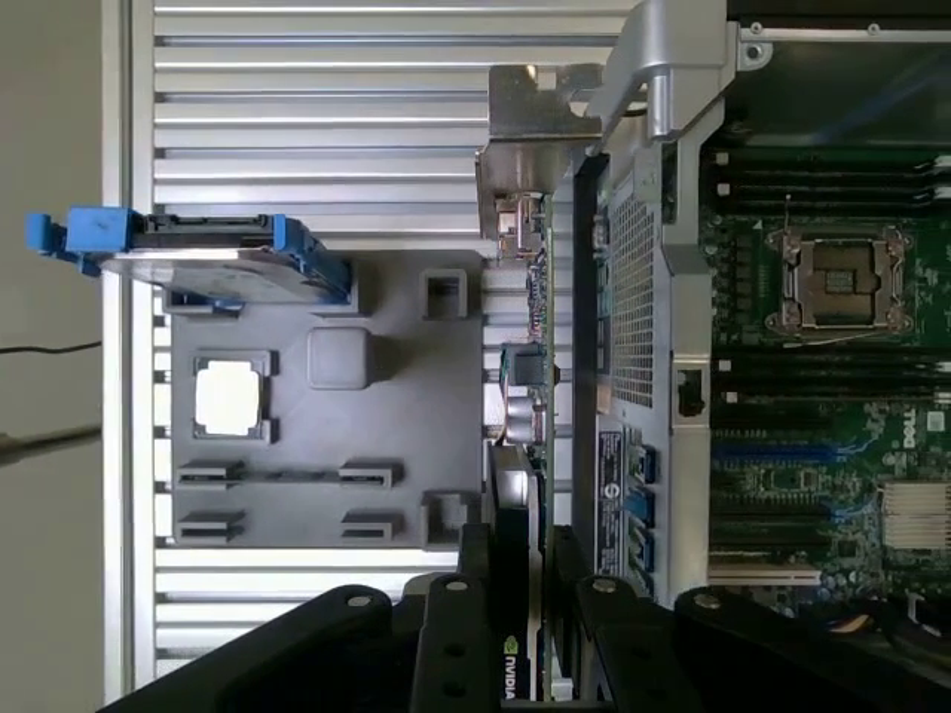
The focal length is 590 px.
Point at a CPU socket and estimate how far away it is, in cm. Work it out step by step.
Location: (843, 285)
Endpoints: (782, 283), (902, 283)
Size in the image = 902 − 782 = 120 px
Real size ≈ 8.3 cm
Depth = focal length × real size ÷ size in the image = 590 × 8.3 ÷ 120 = 40.8 cm
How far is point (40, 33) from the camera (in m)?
1.273
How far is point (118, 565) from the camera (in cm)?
41.5
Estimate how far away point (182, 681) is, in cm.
8.2
